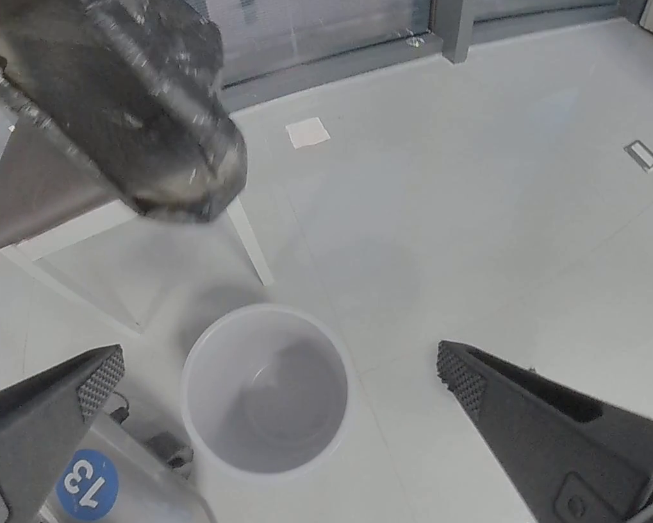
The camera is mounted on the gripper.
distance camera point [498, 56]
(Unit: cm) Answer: Its depth is about 112.2 cm.
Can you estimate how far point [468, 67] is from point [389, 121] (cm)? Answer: Best guess: 47.4 cm.
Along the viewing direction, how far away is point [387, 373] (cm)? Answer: I'd say 65.1 cm.
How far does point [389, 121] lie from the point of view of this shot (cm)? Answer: About 97.0 cm.
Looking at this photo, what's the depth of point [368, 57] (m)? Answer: I'd say 1.058 m.
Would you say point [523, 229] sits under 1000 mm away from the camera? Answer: Yes
